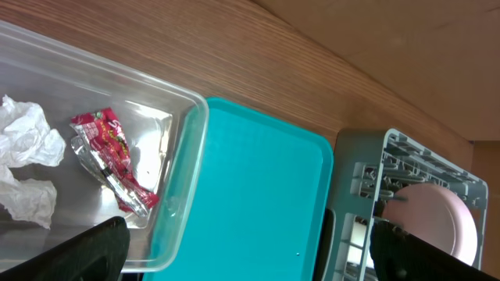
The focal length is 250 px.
Operator: Along the gripper's pointing direction, how far is the fingertip plane from the tissue at pixel (32, 144) (inches)?
Robot: 6.4
Operator: Along the gripper's pointing direction, how far is the fingertip plane from the red wrapper (inches)?
Robot: 7.6
Operator: Looking down from my wrist, is the tissue at pixel (32, 144) off to my left? Answer yes or no.
Robot: Yes
Operator: Compute the lateral displacement of the red wrapper from the center of the fingertips. Report lengths in inches. Positive means right.
Robot: -6.8
